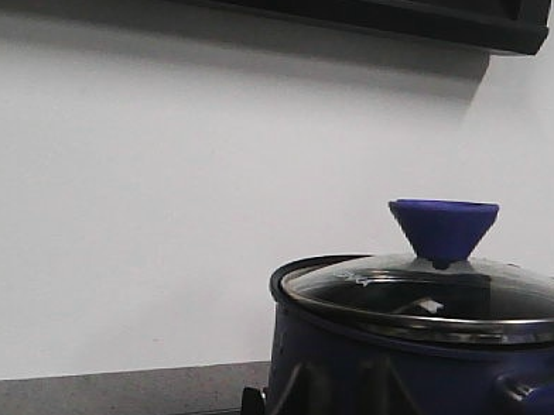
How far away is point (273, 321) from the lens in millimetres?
626

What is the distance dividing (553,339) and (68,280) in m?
0.391

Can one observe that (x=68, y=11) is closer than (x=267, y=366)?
Yes

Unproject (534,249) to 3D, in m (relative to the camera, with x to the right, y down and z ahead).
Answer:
(0.269, 0.044, 0.707)

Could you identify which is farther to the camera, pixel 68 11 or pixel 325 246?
pixel 325 246

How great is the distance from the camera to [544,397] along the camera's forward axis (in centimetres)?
27.4

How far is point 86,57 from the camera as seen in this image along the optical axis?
542mm

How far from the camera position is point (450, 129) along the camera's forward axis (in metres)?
0.652

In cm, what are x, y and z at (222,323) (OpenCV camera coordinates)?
(-4.7, 10.1, 61.2)

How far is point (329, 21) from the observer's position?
1.746 feet

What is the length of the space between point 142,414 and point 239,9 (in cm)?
30.5

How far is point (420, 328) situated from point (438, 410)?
3.7 cm

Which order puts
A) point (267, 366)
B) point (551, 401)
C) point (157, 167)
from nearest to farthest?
point (551, 401)
point (157, 167)
point (267, 366)

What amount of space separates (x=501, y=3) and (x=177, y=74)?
11.09 inches

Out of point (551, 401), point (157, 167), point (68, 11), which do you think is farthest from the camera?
point (157, 167)

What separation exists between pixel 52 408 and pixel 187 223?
170 mm

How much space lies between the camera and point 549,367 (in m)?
0.298

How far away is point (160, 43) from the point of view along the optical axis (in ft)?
1.828

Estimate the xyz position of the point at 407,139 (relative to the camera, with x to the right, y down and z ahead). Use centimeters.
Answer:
(12.1, -6.4, 63.9)

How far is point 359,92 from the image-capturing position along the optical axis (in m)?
0.617

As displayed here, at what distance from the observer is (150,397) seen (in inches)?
21.62

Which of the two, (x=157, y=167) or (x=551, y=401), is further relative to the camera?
(x=157, y=167)

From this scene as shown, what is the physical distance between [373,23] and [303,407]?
0.492 meters
